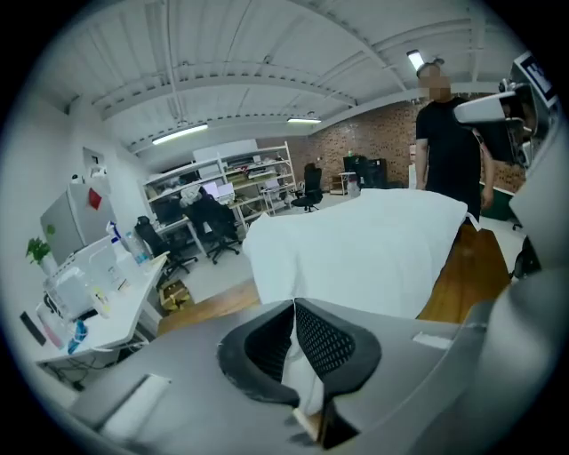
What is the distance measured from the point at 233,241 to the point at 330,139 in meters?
4.409

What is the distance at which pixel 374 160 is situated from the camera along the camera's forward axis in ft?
9.244

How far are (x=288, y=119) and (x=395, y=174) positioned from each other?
312.6 centimetres

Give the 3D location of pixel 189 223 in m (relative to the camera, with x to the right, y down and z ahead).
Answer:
(-1.744, -0.120, 2.091)

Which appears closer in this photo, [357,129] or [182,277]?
[182,277]

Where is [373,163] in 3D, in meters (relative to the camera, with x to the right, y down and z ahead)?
(2.221, -1.703, 2.873)

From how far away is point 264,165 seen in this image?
11.078 feet

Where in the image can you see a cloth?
(298, 383)

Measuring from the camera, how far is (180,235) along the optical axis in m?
2.625

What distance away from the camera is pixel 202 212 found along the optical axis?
1687 millimetres

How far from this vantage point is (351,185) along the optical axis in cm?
357.5

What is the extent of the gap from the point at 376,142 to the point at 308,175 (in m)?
2.340

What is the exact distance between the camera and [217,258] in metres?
2.073

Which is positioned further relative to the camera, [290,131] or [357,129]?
[290,131]

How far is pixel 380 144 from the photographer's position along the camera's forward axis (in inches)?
107.87

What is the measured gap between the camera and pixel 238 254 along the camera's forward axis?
206.0 cm

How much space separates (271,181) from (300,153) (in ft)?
10.217

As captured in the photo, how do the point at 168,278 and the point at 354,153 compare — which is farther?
the point at 354,153
